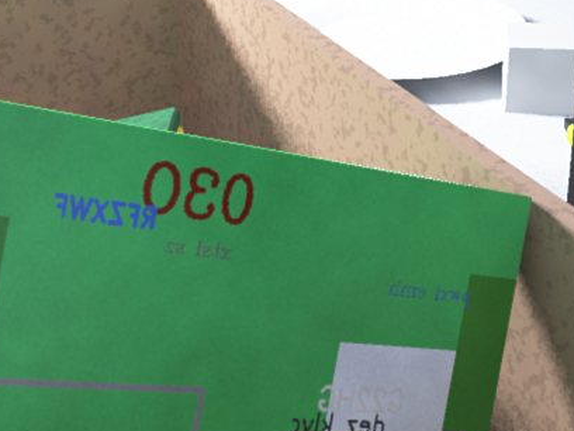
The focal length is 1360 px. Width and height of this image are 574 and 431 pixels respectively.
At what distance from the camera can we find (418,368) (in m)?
0.35

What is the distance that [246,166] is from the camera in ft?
1.03

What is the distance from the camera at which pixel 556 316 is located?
37.3 cm

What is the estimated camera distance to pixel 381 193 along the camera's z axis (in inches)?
13.34

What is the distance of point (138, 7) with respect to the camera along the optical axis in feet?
1.93

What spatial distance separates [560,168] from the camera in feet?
2.52
